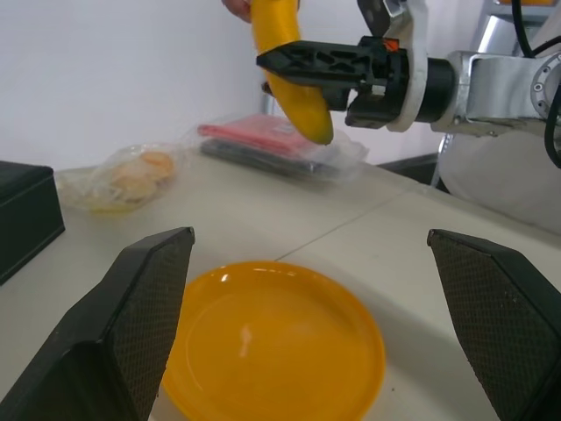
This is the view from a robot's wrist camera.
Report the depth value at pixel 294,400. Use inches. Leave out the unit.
10.1

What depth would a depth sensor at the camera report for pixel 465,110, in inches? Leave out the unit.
9.7

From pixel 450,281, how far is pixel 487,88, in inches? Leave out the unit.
8.3

